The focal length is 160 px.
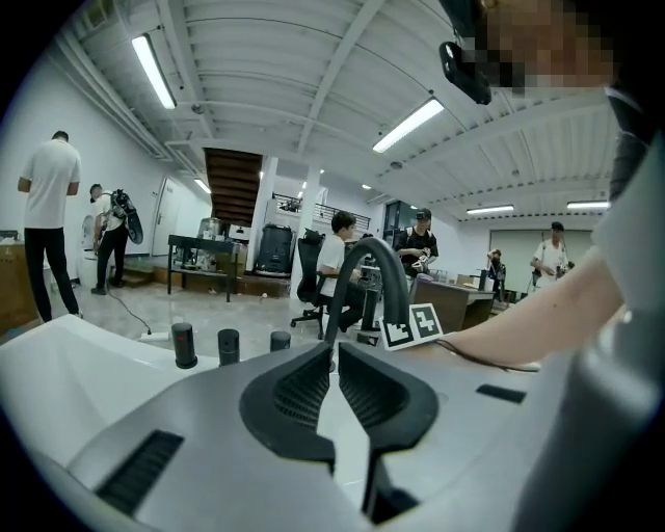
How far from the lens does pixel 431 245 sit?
1701 mm

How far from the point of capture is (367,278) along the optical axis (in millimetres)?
3354

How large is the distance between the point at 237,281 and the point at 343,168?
3088mm

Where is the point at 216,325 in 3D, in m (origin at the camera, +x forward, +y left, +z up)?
(1.389, 1.229, -0.644)

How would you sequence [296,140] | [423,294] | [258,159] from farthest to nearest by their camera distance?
[258,159] → [296,140] → [423,294]

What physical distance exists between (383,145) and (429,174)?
61.97 inches

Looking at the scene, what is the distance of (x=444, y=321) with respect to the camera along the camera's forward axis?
3.406ft

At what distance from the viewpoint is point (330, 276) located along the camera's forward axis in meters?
1.458

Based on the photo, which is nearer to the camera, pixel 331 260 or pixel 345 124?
pixel 331 260

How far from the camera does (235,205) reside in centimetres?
372.3

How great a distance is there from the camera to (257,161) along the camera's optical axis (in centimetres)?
290.5

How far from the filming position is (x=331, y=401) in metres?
0.270

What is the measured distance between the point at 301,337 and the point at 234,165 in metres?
3.727

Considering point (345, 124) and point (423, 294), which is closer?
point (423, 294)

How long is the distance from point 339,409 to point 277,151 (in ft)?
11.278

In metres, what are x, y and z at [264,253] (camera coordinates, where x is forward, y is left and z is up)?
(2.942, 1.335, 0.244)

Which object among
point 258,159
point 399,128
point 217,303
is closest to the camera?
point 399,128

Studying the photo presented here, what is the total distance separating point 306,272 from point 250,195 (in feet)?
10.522

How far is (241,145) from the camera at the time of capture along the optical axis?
2.256 meters

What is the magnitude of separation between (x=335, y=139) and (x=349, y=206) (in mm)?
4183

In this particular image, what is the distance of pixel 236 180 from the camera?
3.170m

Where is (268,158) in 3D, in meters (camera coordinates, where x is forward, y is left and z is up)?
(2.860, 1.370, 2.306)

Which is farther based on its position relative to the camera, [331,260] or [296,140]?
[296,140]
